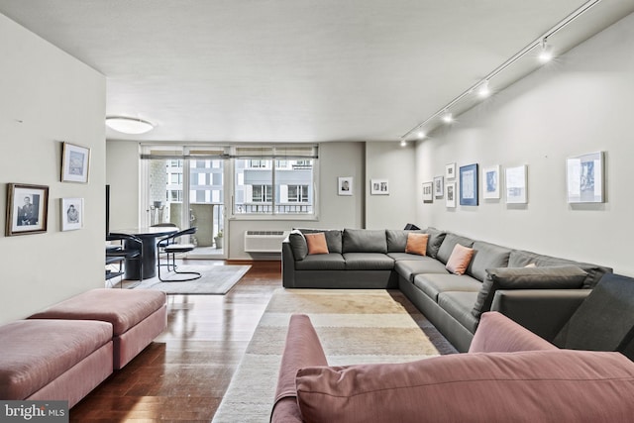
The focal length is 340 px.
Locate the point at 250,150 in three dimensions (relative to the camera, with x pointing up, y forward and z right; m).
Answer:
(1.42, 7.96, -1.55)

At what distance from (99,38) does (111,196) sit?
18.3ft

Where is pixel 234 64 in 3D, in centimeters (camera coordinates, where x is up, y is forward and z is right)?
(144, 338, -81)

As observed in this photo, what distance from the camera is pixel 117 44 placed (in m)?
2.93

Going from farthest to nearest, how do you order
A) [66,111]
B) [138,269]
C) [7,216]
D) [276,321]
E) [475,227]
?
1. [138,269]
2. [475,227]
3. [276,321]
4. [66,111]
5. [7,216]

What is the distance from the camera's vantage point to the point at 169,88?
4.10 metres

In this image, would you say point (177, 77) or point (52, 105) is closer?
point (52, 105)

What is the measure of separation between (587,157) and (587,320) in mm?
1353

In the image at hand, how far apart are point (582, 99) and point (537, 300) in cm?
177

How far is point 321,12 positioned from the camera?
2441 mm

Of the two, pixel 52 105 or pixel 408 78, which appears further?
pixel 408 78

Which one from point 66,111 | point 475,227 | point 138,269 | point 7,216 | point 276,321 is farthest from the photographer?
point 138,269

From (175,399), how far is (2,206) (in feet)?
6.05

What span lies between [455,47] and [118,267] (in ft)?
23.0

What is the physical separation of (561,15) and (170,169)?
7.53 meters

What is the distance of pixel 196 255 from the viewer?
309 inches

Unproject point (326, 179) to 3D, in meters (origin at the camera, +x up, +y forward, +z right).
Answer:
(0.71, 7.70, 0.21)

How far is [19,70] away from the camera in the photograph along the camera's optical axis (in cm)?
258

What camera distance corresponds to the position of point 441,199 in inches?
238

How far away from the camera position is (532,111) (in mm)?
3559

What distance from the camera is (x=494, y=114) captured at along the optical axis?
433 centimetres

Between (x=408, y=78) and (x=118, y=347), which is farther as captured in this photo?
(x=408, y=78)

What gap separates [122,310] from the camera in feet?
8.62
